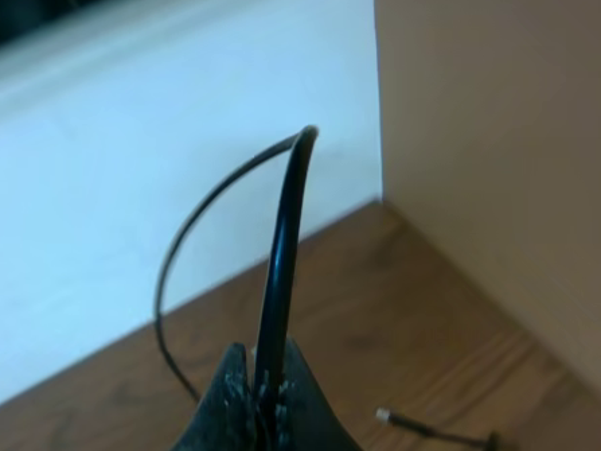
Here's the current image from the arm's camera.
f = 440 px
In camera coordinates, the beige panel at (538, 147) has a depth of thirty-nine centimetres.
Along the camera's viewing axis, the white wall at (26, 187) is thirty-nine centimetres out.
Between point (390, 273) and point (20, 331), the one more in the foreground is point (20, 331).
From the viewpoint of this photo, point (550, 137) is thirty-eight centimetres away.
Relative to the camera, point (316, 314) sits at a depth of fifty-nine centimetres.
